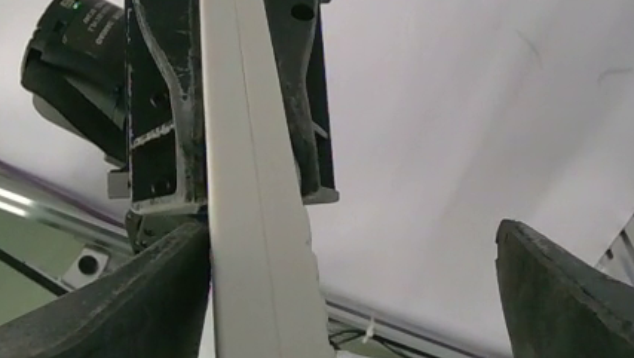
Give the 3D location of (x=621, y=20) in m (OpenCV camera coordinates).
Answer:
(0.307, -0.160, 0.618)

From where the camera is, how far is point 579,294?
0.311ft

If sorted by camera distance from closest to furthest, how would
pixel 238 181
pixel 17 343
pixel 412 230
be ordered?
pixel 17 343 → pixel 238 181 → pixel 412 230

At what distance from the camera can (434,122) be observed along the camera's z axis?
27.74 inches

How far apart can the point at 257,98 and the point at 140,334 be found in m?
0.073

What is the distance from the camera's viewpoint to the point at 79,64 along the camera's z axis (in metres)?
0.298

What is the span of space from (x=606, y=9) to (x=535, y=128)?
14.4cm

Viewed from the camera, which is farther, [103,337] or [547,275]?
[547,275]

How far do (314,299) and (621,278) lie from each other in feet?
2.238

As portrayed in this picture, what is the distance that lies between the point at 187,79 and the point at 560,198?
63.4 centimetres

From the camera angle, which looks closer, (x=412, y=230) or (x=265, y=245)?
(x=265, y=245)

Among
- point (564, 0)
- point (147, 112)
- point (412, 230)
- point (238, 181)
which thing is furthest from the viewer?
point (412, 230)

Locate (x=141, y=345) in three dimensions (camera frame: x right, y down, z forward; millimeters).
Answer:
(-26, 25, 98)

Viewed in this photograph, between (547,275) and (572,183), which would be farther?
(572,183)

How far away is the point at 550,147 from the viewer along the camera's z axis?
2.293 ft

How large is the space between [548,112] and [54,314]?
2.163 feet

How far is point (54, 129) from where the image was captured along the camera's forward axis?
30.57 inches

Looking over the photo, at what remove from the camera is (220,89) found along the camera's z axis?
158mm

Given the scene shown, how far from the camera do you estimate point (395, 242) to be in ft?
2.596

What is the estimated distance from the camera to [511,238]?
12.9 centimetres

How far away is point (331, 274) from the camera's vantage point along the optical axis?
82.8cm

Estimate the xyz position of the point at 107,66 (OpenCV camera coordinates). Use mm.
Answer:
(-95, -52, 297)

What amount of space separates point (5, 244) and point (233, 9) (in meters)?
0.782
